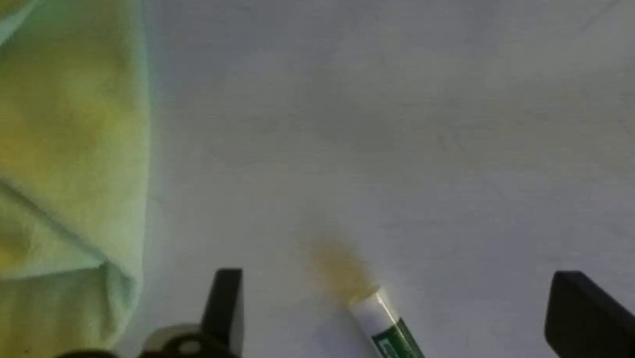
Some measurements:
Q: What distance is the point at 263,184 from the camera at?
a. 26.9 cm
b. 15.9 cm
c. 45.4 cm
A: a. 26.9 cm
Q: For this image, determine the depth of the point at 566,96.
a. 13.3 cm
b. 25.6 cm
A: b. 25.6 cm
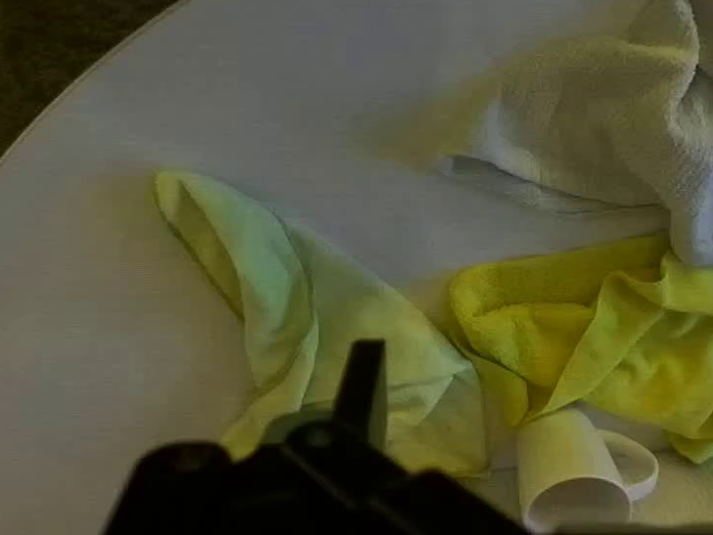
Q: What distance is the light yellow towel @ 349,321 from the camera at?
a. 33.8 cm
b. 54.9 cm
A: b. 54.9 cm
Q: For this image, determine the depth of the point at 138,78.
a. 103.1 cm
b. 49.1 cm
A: b. 49.1 cm
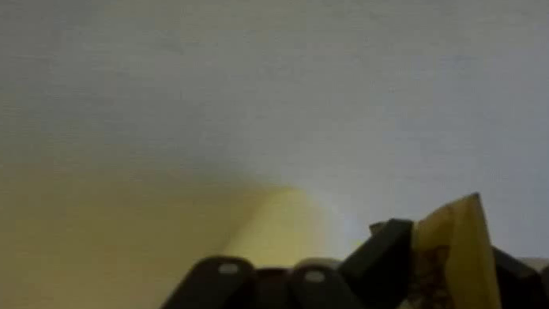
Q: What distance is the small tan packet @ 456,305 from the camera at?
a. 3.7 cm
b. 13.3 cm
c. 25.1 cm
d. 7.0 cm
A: b. 13.3 cm
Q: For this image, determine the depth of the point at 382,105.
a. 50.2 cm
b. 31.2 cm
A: b. 31.2 cm
